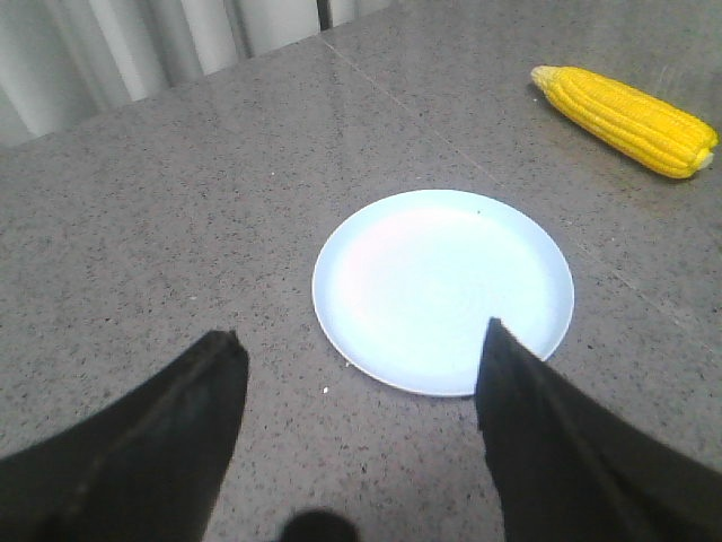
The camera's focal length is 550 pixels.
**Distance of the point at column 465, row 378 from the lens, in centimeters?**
35.6 cm, roughly.

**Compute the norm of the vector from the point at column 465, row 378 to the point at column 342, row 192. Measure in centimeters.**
approx 20.7 cm

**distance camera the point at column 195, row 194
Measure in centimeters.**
About 50.2 cm.

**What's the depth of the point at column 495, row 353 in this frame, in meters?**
I'd say 0.108 m.

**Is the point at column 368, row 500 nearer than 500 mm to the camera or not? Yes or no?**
Yes

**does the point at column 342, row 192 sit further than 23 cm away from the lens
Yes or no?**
Yes

